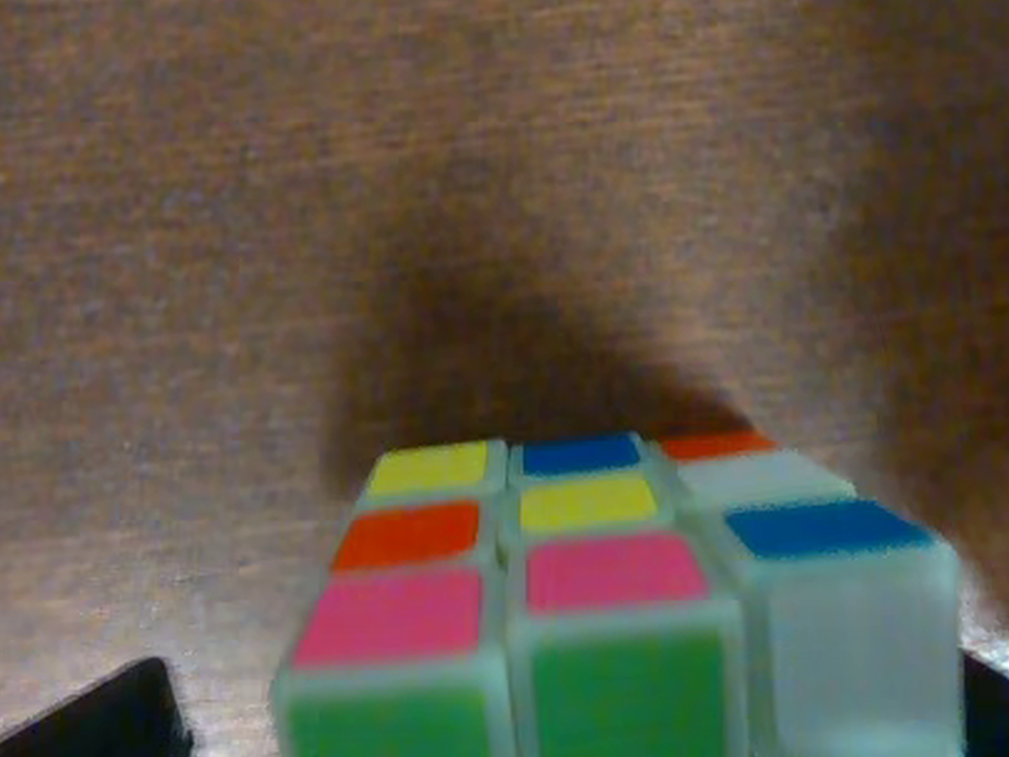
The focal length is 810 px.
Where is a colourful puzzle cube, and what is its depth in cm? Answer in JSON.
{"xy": [626, 648], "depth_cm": 6.2}
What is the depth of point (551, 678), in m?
0.06
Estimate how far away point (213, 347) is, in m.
0.12
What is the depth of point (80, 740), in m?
0.07
